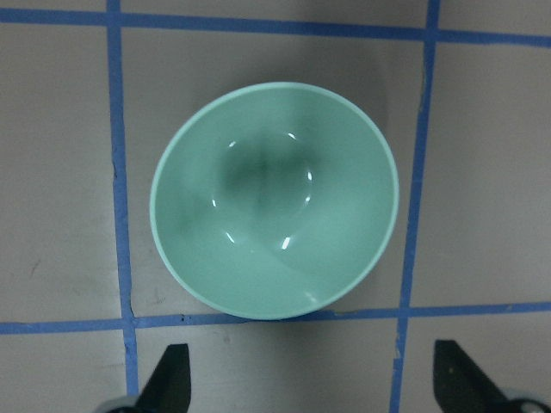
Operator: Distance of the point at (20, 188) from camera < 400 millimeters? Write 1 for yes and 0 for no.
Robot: 1
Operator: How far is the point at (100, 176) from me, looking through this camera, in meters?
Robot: 0.315 meters.
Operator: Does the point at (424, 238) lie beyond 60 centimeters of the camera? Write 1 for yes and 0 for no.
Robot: 0
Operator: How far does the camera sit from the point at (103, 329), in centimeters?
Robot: 34.7 centimeters.
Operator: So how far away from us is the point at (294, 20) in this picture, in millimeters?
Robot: 302 millimeters.
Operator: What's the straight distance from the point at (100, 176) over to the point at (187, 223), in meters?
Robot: 0.082 meters.
